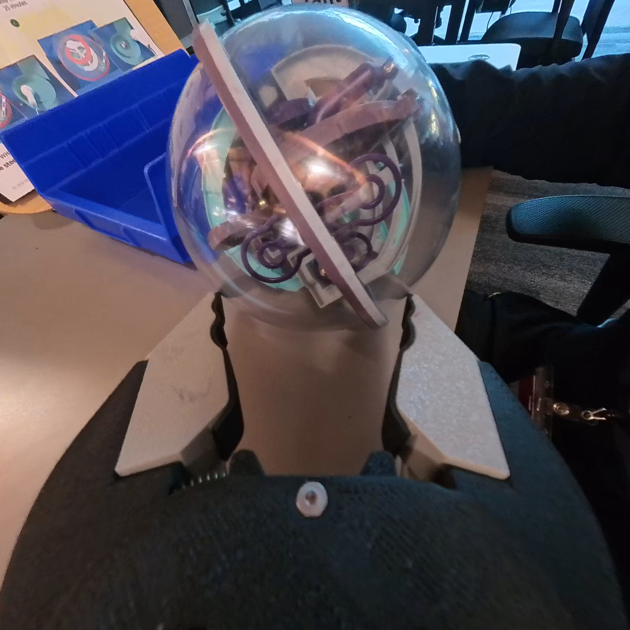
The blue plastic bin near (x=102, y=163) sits 312 millimeters from the camera.
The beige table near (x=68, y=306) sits 256 millimeters from the camera.
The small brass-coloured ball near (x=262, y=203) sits 93 millimeters from the camera.
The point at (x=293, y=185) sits 78 millimeters from the camera.
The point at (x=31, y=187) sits 284 millimeters from the camera.
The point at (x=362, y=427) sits 166 millimeters from the camera.
